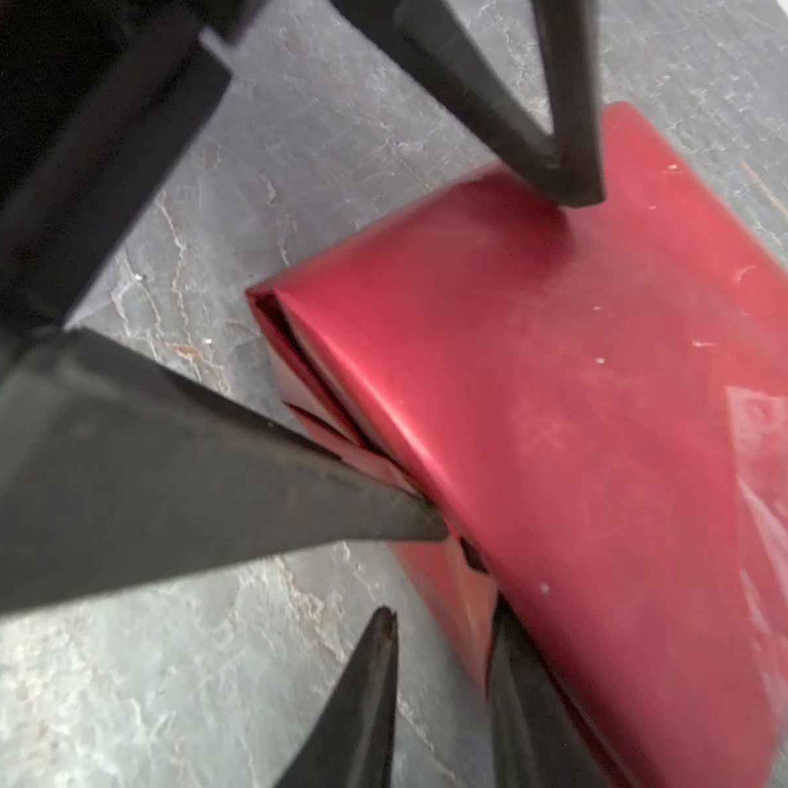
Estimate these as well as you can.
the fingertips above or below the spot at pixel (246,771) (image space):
Above.
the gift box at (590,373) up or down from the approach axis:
Up.
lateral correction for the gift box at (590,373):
Right.
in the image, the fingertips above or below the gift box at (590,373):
Below.
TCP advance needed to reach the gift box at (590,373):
3.0 cm.
